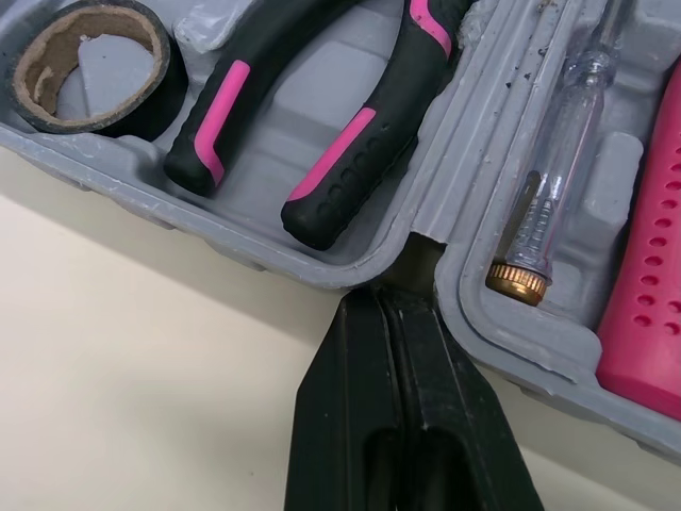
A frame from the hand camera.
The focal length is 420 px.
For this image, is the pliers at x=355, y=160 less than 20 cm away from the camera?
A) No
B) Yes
B)
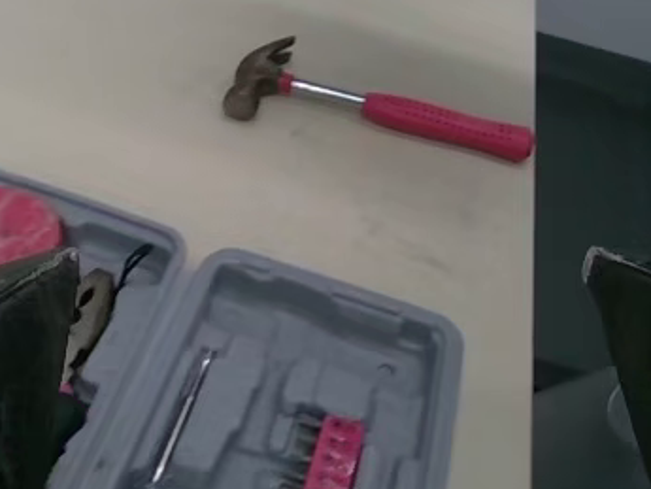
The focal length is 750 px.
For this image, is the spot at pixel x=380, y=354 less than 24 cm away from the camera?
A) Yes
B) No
B)
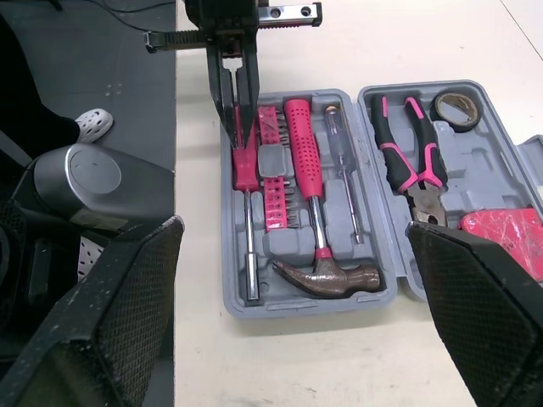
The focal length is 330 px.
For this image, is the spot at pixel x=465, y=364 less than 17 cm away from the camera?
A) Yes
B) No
A)
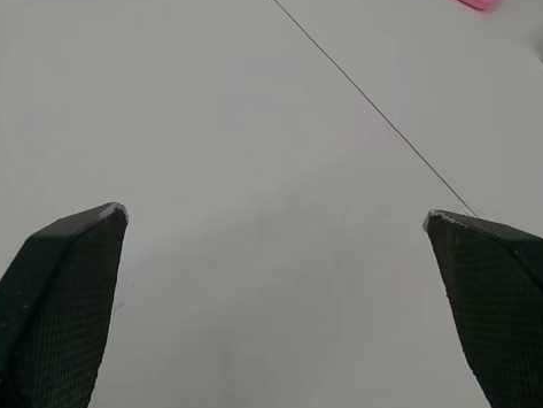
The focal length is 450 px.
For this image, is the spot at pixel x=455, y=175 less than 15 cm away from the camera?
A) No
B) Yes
A)
